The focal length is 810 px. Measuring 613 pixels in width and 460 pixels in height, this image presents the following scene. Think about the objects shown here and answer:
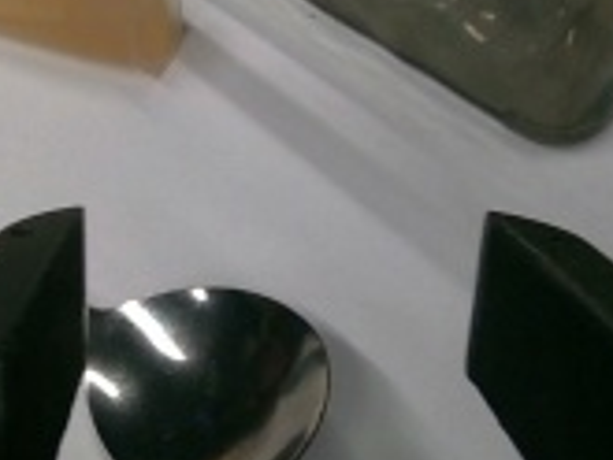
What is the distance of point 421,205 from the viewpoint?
0.155m

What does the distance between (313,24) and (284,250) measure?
0.193ft

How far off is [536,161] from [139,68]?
0.086 m

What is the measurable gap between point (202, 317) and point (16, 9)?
0.307 feet

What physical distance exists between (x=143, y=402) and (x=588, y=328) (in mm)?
76

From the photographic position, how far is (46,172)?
16.8 cm

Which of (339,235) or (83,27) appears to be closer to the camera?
(339,235)

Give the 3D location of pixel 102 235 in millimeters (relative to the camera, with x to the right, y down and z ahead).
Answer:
(-41, 1, 158)

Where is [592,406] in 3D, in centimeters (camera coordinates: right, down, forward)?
(2.6, 1.6, 7.8)

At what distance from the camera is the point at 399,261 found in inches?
5.86

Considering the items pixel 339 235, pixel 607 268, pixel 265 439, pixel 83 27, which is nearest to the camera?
pixel 607 268

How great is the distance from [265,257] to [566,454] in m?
0.078

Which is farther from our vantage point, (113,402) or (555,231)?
(113,402)

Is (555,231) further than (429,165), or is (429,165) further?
(429,165)

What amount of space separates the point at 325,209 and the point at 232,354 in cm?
3.7

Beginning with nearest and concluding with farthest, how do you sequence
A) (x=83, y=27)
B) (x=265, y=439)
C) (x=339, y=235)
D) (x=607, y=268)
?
(x=607, y=268) < (x=265, y=439) < (x=339, y=235) < (x=83, y=27)

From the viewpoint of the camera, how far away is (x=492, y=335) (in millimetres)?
98

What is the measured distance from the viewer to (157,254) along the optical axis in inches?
6.07

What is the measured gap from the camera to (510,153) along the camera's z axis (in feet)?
0.521

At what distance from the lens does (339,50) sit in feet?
0.582

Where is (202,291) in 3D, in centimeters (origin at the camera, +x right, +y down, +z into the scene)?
(-1.9, 1.1, 14.1)

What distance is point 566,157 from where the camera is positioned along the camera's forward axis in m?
0.157

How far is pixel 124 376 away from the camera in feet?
0.436
